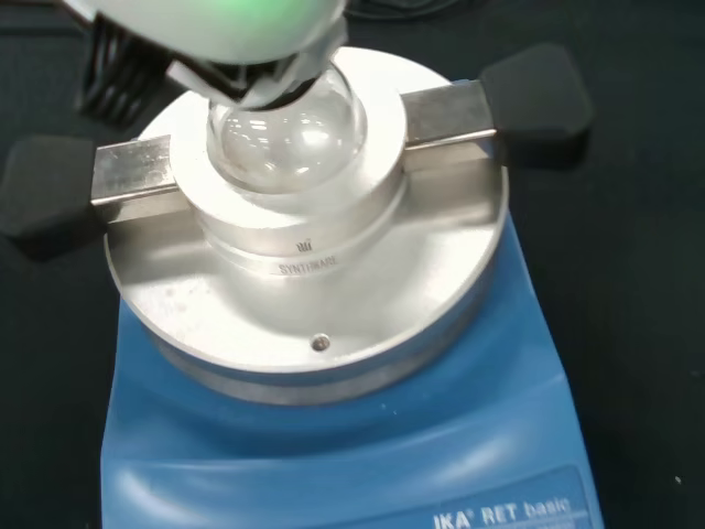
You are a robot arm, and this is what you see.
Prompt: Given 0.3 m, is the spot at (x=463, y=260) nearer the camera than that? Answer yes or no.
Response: yes

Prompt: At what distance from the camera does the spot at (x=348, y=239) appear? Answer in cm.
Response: 20.7 cm

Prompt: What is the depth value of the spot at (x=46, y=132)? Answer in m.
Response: 0.393 m

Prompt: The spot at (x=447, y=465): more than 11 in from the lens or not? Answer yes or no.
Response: no

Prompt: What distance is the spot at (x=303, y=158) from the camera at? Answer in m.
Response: 0.191 m

